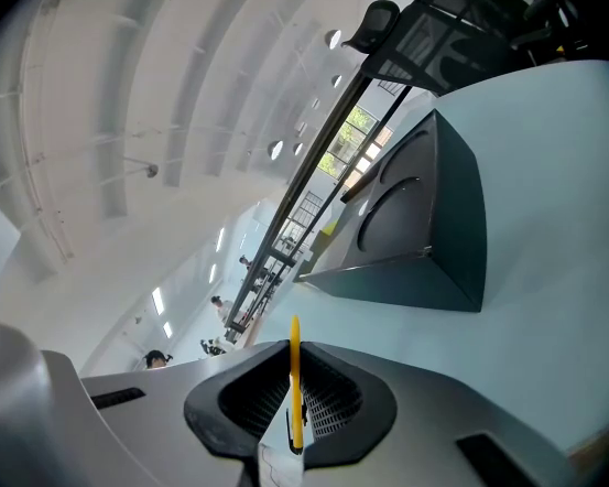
Relative to the camera, the surface at <147, 295> is deeper than the box at <426, 235> by 5.2 feet.
The surface at <281, 108> has a depth from the camera of 14.6 feet.
Looking through the camera, the knife at <294, 378> is about 0.3 feet away.
The distance from the camera to the surface at <437, 290> is 0.3 feet.
The box at <426, 235> lies at a distance from the knife at <294, 378> of about 0.4 feet.
The surface at <211, 160> appears at a camera distance of 12.1 feet.
